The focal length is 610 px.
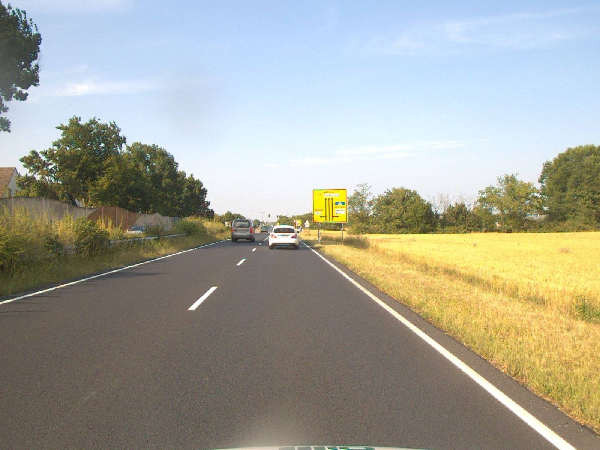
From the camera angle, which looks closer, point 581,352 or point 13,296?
point 581,352

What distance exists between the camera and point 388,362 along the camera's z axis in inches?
271

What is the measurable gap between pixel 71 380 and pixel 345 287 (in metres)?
9.69

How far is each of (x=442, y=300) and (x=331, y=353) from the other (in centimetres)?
549

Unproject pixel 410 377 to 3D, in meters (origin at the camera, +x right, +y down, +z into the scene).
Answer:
(1.13, 1.48, 6.18)

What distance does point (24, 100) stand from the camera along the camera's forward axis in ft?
129

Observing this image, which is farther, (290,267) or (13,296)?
(290,267)

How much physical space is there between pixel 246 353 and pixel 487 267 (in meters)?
17.9

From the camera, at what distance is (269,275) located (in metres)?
18.3

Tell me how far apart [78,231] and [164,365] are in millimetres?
17634

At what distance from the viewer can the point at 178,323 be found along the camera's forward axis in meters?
9.39

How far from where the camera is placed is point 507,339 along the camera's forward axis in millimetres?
7373

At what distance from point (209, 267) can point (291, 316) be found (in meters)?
11.6

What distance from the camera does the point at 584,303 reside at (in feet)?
47.1

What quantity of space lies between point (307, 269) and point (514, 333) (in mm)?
12476

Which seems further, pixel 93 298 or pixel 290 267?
pixel 290 267

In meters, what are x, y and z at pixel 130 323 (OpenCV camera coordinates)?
(-2.60, 1.44, 9.29)

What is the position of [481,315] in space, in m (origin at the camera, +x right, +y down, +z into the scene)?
(3.15, 1.50, 10.55)

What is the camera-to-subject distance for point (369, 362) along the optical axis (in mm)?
6887

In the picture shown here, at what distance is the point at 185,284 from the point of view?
15.2 meters

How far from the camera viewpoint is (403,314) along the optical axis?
10637 mm

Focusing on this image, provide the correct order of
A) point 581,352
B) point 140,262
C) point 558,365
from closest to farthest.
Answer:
point 558,365
point 581,352
point 140,262

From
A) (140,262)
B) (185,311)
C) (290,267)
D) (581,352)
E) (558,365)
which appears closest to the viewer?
(558,365)
